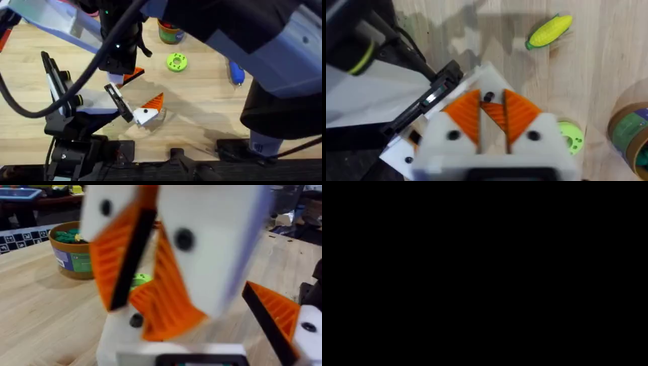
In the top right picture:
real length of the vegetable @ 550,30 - 4 in
